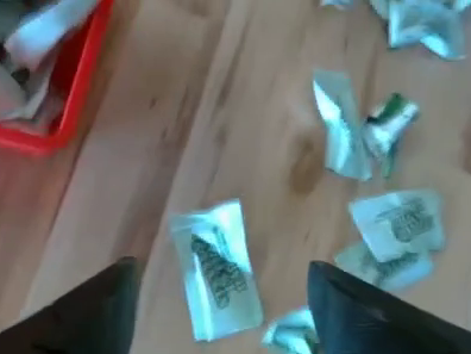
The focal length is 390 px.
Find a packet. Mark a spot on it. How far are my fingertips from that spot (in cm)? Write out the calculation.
Where the fingertips would meet: at (230, 281), depth ≈ 11.0 cm
Packet: at (206, 231), depth ≈ 18.2 cm
Forward = object depth - fingertip depth = 18.2 - 11.0 = 7.2 cm
Right of the fingertips ≈ -0.4 cm
Down from the fingertips ≈ -1.1 cm
Straight-line distance = sqrt(forward^2 + right^2 + down^2) = sqrt(7.2^2 + (-0.4)^2 + (-1.1)^2) = 7.3 cm
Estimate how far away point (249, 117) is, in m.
0.20
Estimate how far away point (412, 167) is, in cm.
22.7
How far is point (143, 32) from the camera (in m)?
0.20
